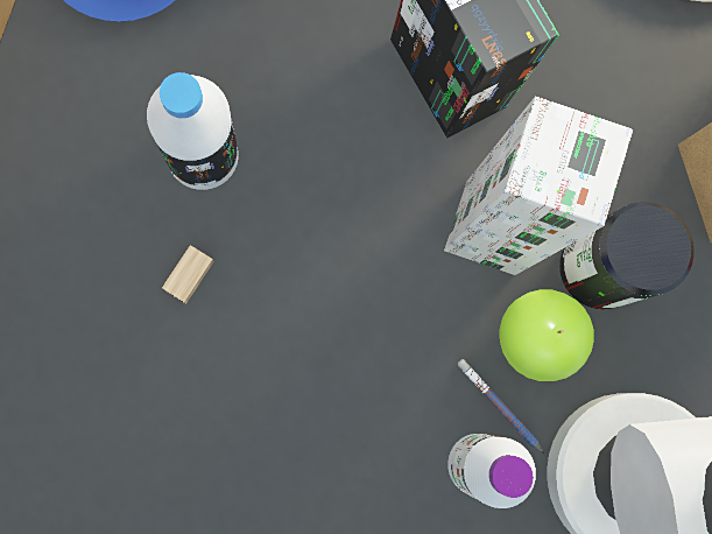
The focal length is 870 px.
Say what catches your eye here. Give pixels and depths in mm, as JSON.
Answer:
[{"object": "pen", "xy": [499, 405], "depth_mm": 760}, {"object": "can", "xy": [628, 257], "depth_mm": 682}]

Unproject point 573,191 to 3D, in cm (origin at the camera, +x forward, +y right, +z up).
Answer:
(56.6, 13.9, 4.8)

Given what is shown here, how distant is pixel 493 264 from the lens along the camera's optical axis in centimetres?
77.1

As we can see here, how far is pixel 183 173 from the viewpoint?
726 mm

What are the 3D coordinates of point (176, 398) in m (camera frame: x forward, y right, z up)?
(0.748, -0.155, -0.113)

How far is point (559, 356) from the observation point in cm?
71.0

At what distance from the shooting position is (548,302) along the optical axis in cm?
71.9

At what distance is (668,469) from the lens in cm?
54.8

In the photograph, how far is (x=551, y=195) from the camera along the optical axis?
0.565 meters

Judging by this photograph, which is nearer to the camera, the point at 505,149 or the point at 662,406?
the point at 505,149

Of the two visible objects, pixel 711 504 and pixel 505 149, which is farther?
pixel 505 149

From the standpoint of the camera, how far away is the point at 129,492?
2.406ft

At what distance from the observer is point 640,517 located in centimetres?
59.1

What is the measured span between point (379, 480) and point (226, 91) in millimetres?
372

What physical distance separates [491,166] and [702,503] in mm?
277

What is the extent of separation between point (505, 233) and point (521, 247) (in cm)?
3.1

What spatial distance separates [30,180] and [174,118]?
0.670ft
